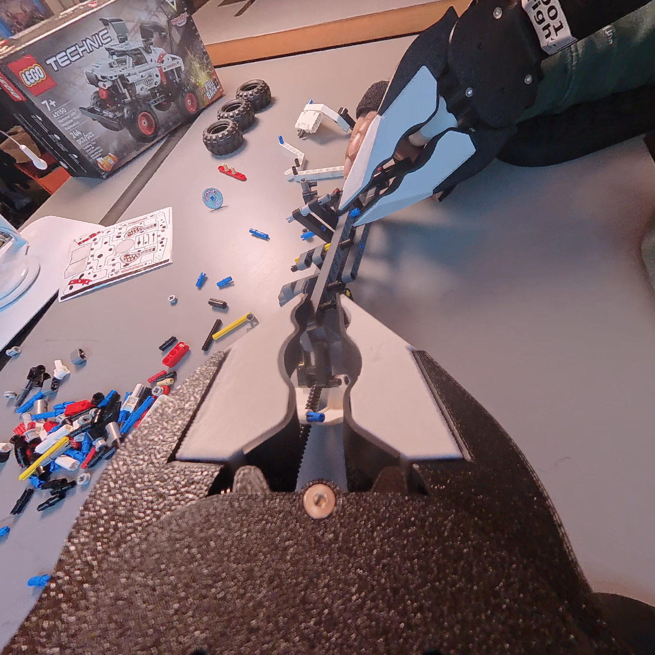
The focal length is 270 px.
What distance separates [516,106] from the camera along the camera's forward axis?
0.190 m

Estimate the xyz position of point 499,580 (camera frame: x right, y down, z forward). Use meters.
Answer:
(0.027, 0.039, 0.043)

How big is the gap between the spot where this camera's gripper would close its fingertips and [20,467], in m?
0.279

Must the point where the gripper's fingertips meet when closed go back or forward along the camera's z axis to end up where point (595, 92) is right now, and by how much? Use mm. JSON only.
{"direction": "forward", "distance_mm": 104}

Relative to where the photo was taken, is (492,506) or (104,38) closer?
(492,506)

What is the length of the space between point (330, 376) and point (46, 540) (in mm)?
229

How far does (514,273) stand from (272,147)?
34.7cm

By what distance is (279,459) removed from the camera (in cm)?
7.2

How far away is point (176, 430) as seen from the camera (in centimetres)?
6.9

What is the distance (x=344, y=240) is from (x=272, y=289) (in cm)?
9.6

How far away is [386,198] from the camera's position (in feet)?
0.647

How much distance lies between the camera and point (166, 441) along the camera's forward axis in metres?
0.067

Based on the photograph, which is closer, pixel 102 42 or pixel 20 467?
pixel 20 467

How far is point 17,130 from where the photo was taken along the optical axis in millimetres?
1868

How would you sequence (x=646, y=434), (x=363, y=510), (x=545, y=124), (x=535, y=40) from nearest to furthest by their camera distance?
(x=363, y=510) → (x=646, y=434) → (x=535, y=40) → (x=545, y=124)

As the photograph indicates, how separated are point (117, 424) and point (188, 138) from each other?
17.67 inches

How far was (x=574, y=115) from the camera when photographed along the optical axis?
0.264 metres

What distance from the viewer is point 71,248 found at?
34.4 cm

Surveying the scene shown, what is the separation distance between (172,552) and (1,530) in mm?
270

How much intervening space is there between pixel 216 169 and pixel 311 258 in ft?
0.933

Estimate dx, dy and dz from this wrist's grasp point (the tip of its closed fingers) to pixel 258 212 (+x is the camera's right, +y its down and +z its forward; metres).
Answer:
(-0.081, -0.120, 0.167)

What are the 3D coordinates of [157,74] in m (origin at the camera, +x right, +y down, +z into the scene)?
(-0.256, -0.382, 0.414)

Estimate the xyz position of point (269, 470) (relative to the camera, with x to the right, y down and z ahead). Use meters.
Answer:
(-0.015, 0.037, 0.072)

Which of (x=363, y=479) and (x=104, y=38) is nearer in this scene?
(x=363, y=479)

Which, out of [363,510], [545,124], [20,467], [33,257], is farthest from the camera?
[33,257]

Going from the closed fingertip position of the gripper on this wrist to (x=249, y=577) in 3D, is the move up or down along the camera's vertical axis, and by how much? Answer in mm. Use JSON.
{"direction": "down", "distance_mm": 53}

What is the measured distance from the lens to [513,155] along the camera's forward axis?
0.274 metres
